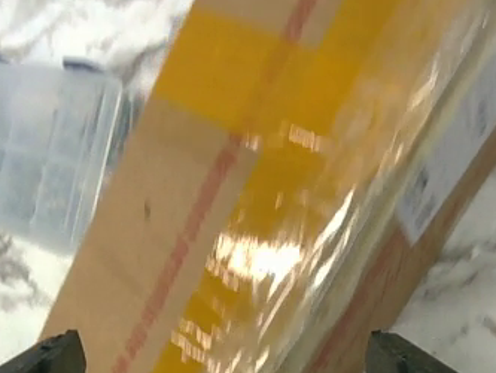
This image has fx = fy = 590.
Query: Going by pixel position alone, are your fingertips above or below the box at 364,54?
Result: The fingertips appear below the box at 364,54 in the photo.
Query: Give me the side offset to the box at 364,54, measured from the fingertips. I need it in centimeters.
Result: Best guess: 5.1cm right.
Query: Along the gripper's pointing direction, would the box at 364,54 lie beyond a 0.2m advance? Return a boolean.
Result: False
